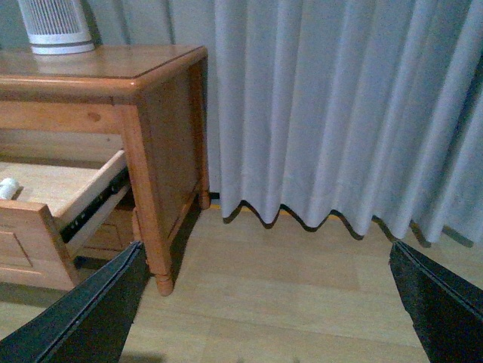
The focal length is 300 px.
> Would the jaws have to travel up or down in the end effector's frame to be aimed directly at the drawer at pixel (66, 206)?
Down.
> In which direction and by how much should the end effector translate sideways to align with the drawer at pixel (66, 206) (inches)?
9.3 inches to the left.
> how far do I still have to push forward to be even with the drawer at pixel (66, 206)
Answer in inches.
Roughly 9.6 inches.
